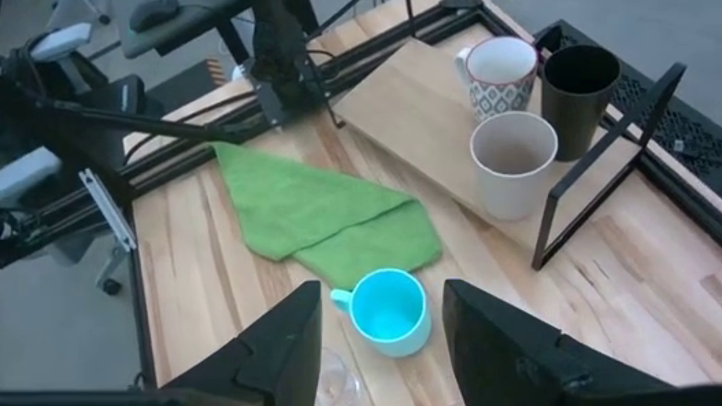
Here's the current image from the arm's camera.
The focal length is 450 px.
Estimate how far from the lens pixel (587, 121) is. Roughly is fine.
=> The camera is 0.52 m from pixel (587, 121).
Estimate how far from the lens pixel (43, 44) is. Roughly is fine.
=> The camera is 1.46 m from pixel (43, 44).
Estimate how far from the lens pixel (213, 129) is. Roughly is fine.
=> The camera is 0.79 m from pixel (213, 129).
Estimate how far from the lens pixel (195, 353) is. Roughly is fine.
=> The camera is 0.62 m from pixel (195, 353).
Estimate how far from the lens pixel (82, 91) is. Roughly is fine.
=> The camera is 1.55 m from pixel (82, 91).
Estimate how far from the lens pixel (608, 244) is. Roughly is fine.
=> The camera is 0.57 m from pixel (608, 244).
